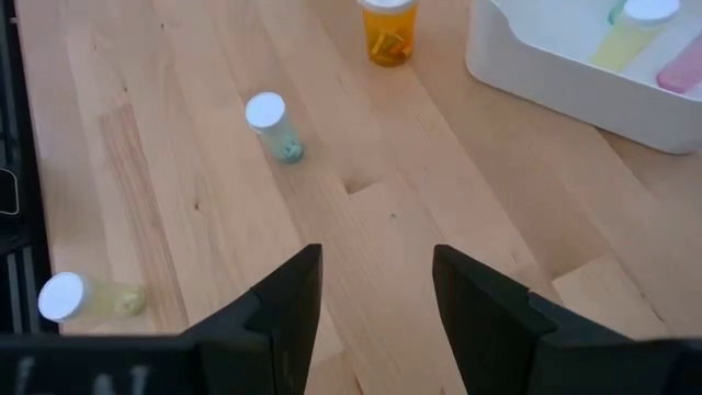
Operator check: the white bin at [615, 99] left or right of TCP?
right
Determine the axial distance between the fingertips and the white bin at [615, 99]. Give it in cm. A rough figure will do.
14 cm
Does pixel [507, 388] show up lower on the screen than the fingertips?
yes
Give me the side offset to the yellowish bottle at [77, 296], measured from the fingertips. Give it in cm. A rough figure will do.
left by 17 cm
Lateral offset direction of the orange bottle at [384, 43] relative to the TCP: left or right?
right
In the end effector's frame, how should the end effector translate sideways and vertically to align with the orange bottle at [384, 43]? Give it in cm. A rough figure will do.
right by 2 cm / up by 7 cm
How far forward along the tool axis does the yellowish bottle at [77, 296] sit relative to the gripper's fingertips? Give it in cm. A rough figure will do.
7 cm
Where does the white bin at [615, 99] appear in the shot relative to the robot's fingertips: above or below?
above
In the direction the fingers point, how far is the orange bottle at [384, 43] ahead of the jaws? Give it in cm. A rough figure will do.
21 cm
